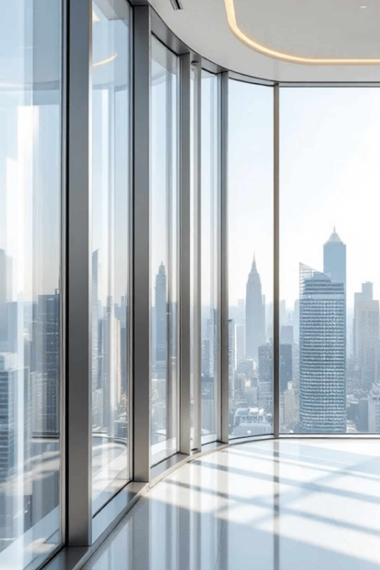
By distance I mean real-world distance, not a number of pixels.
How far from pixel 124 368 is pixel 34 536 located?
196 centimetres

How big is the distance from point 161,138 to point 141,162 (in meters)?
0.78

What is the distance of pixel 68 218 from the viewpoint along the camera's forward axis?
13.7ft

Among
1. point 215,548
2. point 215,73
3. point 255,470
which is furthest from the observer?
point 215,73

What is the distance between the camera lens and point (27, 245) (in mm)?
3617

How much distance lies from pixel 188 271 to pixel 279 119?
90.9 inches

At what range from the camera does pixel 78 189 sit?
417cm

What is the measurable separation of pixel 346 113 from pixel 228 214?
1759 millimetres

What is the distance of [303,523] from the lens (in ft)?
16.0

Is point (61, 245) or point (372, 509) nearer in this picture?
point (61, 245)

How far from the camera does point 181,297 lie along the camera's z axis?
22.8 feet

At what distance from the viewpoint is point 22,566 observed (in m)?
3.57

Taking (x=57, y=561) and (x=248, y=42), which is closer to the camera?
(x=57, y=561)

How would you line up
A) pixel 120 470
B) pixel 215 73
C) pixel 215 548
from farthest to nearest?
pixel 215 73 > pixel 120 470 > pixel 215 548

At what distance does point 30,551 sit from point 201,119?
4.73 metres

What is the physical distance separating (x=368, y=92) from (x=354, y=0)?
7.81ft

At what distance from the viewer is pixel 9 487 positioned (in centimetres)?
336

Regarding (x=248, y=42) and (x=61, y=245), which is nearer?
(x=61, y=245)

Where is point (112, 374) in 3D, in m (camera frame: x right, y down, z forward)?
(-0.54, 0.62, 5.21)

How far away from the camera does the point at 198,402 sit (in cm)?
728

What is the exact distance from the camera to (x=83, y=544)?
165 inches

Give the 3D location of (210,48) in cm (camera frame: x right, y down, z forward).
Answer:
(19, -222, 694)

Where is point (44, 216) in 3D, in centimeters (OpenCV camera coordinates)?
(-75, -36, 387)
